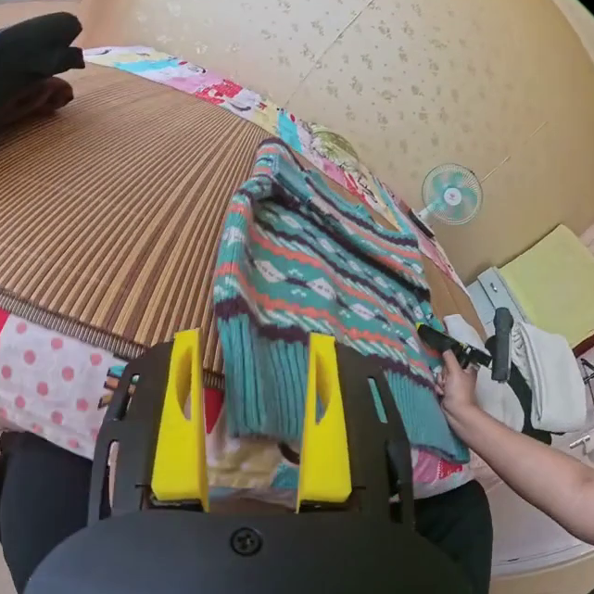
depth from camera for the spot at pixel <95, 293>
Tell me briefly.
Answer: Looks like 19.3 cm.
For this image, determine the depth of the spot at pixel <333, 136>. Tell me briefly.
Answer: It's about 153.1 cm away.
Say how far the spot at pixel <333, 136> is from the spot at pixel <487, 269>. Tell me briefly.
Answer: Just about 221.1 cm.
